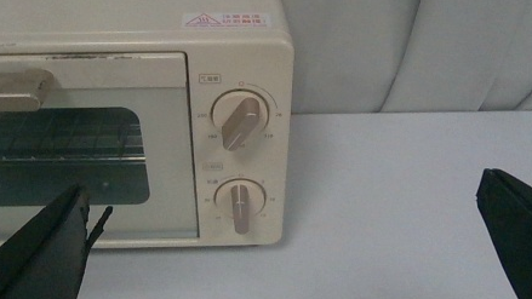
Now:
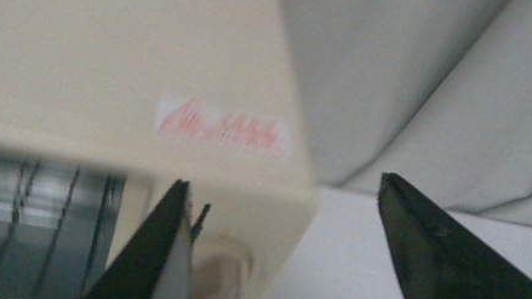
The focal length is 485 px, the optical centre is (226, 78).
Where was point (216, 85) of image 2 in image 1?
[220, 4]
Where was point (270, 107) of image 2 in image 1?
[258, 7]
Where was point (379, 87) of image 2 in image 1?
[375, 10]
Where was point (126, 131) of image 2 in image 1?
[165, 30]
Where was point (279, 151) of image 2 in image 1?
[263, 25]
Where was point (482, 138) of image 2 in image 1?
[476, 28]
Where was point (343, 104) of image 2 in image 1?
[352, 33]
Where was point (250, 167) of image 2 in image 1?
[243, 33]
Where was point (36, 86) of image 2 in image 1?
[109, 21]
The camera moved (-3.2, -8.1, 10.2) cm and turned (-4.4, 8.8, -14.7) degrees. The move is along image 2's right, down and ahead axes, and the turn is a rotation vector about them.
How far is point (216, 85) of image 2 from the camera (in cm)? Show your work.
In image 1: (220, 4)
Lens distortion: small
Corrected for the turn = (220, 4) rotated by (4.4, -8.8, 14.7) degrees = (169, -44)
Disparity in y = -44 − 85 = -129 px
Pixels from centre = -44 − 78 = -122 px
Depth = (focal length × move down − pixels from centre × move ahead) / disparity = (485 × (-8.1) − (-122) × 10.2) / (-129) = (-3928.5 − (-1244.4)) / (-129) = -2684.1 / (-129) = 20.8 cm
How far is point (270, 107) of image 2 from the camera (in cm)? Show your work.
In image 1: (258, 7)
Lens distortion: small
Corrected for the turn = (258, 7) rotated by (4.4, -8.8, 14.7) degrees = (206, -30)
Disparity in y = -30 − 107 = -137 px
Pixels from centre = -30 − 78 = -108 px
Depth = (focal length × move down − pixels from centre × move ahead) / disparity = (485 × (-8.1) − (-108) × 10.2) / (-137) = (-3928.5 − (-1101.6)) / (-137) = -2826.9 / (-137) = 20.6 cm
